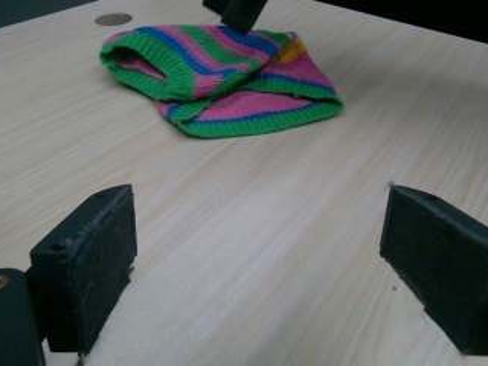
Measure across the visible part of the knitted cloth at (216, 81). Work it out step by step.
True size: about 19.9 cm
Opposite edges: (121, 81), (330, 81)
Apparent size = 330 - 121 = 209 px
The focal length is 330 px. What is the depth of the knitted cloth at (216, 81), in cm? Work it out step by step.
Distance from the camera = focal length * true size / apparent size = 330 * 19.9 / 209 = 31.4 cm
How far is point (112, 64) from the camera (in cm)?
31.9
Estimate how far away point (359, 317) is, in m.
0.17
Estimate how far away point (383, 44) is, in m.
0.40
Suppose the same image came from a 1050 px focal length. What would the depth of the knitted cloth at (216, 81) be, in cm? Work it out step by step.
Distance from the camera = focal length * true size / apparent size = 1050 * 19.9 / 209 = 100.0 cm
